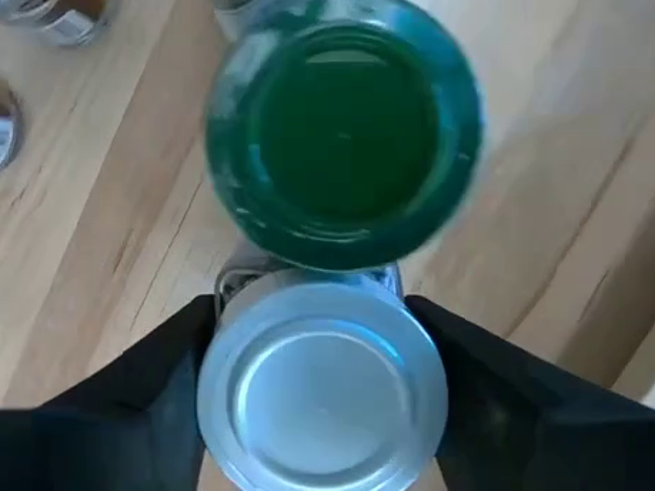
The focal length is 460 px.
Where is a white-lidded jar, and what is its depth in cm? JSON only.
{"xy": [320, 391], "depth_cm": 7.7}
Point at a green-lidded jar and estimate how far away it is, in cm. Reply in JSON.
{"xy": [343, 127], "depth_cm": 7.6}
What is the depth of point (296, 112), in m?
0.07
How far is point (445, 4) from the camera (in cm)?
16.5
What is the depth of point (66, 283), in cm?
19.3
